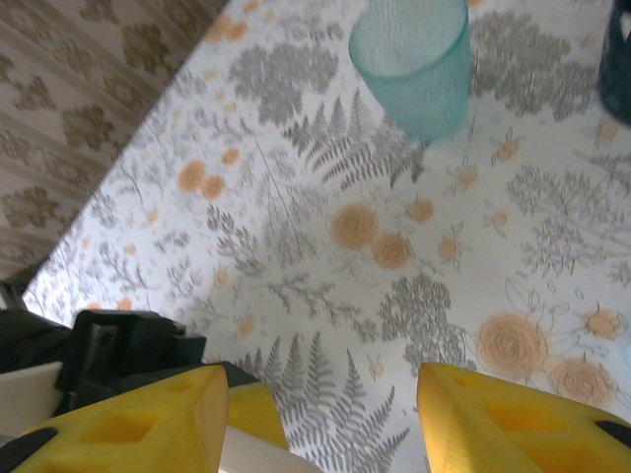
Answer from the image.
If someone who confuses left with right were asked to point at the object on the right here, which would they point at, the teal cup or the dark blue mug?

the teal cup

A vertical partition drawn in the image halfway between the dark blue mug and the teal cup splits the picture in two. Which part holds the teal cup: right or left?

left

